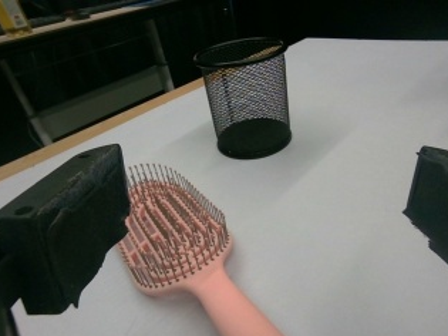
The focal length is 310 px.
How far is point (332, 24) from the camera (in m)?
0.886
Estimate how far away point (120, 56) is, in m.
1.759
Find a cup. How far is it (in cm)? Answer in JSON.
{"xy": [242, 64], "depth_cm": 26.1}
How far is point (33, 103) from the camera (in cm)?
146.8
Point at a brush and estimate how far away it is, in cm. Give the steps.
Position in the image: (175, 245)
Opposite edges: (138, 288), (232, 241)
Apparent size = sqrt((232 - 138)^2 + (288 - 241)^2) = 105 px
Real size ≈ 6.8 cm
Distance from the camera = focal length * real size / apparent size = 310 * 6.8 / 105 = 20.1 cm
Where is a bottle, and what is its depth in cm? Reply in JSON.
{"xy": [20, 26], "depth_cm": 104.0}
